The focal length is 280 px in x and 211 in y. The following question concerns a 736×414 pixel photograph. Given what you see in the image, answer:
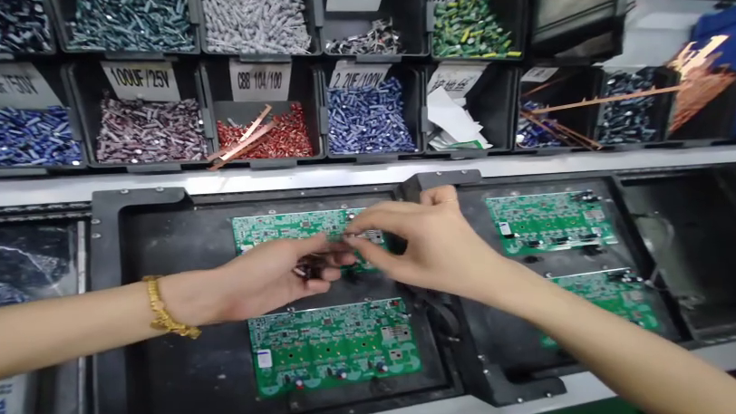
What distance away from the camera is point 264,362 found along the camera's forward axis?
22.4 centimetres

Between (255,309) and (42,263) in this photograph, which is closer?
(255,309)

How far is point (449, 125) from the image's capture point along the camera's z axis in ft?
1.390

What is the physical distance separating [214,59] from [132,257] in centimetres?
27.1

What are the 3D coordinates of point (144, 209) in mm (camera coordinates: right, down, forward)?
(-222, -1, 244)

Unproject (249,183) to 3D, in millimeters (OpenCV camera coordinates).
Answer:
(-125, -34, 294)

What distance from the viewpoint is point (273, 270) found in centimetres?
17.4

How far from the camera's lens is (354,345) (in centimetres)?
26.1

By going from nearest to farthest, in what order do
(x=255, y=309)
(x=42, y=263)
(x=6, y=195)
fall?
(x=255, y=309) → (x=6, y=195) → (x=42, y=263)

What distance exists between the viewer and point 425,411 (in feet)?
0.819

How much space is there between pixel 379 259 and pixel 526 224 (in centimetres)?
26.2

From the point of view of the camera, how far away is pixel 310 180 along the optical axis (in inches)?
12.69

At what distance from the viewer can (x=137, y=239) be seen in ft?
0.752

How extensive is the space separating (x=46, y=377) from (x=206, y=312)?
0.335 meters

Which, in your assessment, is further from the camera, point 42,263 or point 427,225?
point 42,263

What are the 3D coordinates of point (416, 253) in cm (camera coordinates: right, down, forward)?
(3.2, 4.3, 20.5)

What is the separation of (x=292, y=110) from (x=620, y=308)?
50.1cm

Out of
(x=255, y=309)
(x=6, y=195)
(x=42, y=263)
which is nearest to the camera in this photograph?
(x=255, y=309)

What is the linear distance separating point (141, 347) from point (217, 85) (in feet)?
1.201

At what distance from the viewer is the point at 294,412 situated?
21.0 centimetres

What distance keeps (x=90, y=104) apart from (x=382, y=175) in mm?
324

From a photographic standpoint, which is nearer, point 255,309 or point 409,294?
point 255,309

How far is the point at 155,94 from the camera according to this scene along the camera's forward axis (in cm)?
29.4
